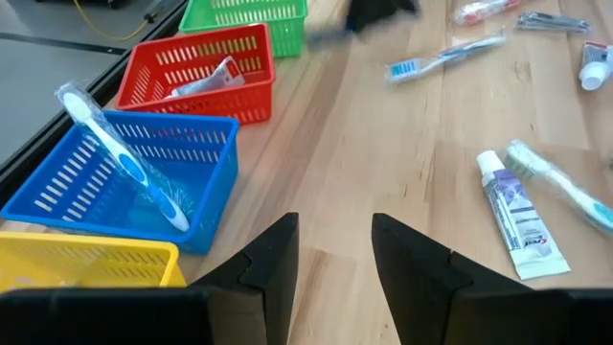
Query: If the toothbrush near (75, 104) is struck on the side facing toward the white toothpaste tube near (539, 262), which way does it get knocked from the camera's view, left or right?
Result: left
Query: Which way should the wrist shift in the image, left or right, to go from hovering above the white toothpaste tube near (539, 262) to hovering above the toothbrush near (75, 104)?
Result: left
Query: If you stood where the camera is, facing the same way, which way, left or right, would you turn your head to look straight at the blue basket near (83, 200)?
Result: left
